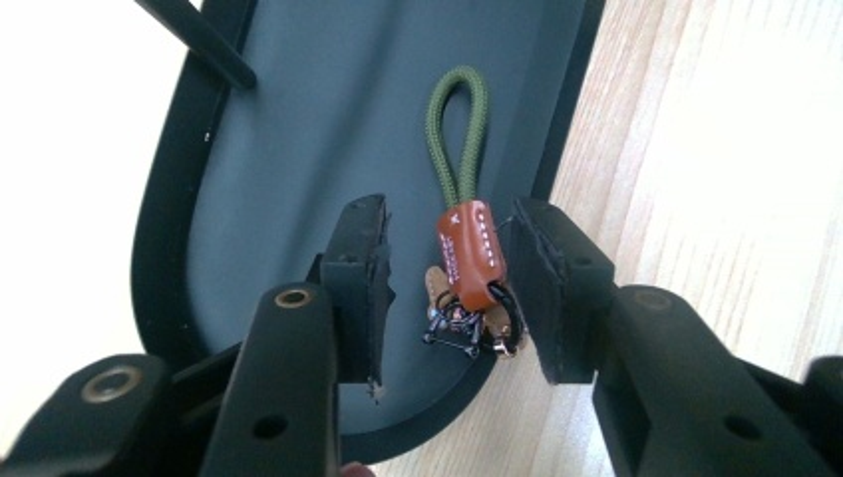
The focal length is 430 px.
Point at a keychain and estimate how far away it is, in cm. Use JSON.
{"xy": [468, 247], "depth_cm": 16.4}
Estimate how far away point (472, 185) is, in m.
0.194
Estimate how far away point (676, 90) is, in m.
0.198
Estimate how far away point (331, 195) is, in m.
0.199
